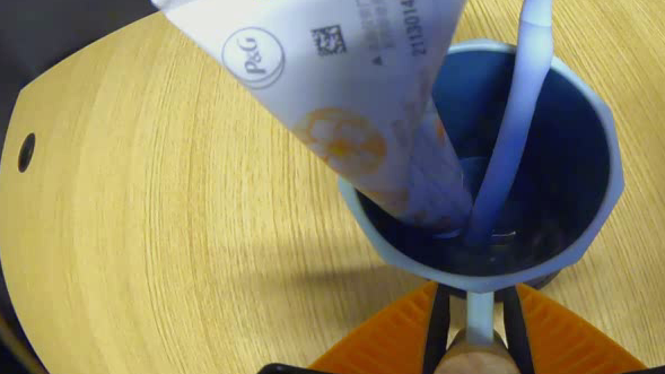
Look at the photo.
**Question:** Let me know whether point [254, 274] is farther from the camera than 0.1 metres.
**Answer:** yes

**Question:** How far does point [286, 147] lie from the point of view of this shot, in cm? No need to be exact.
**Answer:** Roughly 29 centimetres.

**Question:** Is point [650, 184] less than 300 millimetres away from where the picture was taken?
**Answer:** yes

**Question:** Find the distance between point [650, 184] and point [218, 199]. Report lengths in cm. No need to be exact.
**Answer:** My estimate is 35 centimetres.

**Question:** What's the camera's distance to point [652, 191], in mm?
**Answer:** I'd estimate 189 millimetres.

